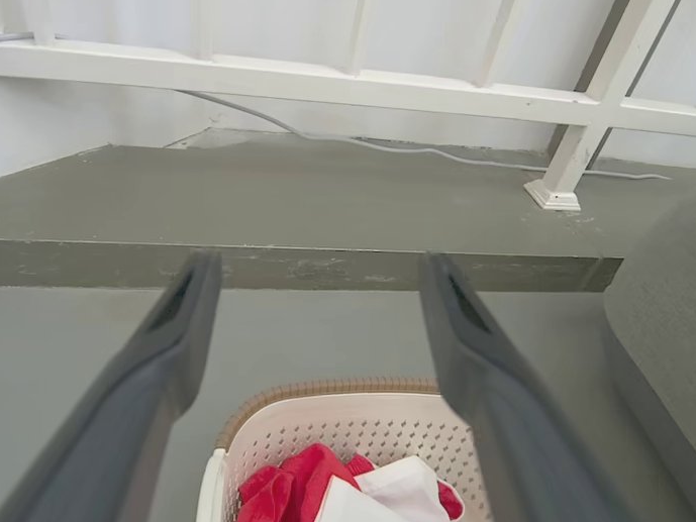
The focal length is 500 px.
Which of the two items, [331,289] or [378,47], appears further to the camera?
[378,47]

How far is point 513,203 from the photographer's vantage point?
804 millimetres

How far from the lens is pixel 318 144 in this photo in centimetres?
83.2

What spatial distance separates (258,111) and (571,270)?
1.828 ft

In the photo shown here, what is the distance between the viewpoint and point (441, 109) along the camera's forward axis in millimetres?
664

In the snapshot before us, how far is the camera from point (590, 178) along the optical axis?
36.45 inches

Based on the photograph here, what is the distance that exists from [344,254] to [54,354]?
0.359 metres

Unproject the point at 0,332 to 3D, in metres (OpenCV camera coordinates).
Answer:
(-0.390, 0.081, 0.512)

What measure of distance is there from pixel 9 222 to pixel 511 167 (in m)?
0.790

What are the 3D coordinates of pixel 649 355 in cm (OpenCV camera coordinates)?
(30.2, 9.5, 52.0)

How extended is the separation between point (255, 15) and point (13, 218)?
482 millimetres

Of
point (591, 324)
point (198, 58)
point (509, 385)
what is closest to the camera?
point (509, 385)

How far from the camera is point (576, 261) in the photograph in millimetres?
728

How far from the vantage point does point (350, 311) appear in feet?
2.124

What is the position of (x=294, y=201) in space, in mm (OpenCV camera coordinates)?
(-78, -87, 694)

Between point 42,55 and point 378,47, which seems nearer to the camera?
point 42,55

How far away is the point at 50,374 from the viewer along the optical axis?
0.489 m

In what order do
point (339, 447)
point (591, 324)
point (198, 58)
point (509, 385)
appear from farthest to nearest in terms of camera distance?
point (591, 324) → point (198, 58) → point (339, 447) → point (509, 385)

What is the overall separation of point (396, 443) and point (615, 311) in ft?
0.975

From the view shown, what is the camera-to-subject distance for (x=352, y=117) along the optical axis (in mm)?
875

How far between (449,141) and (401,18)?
0.799 feet

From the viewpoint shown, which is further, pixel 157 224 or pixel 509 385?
pixel 157 224

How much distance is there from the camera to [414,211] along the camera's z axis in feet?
2.400
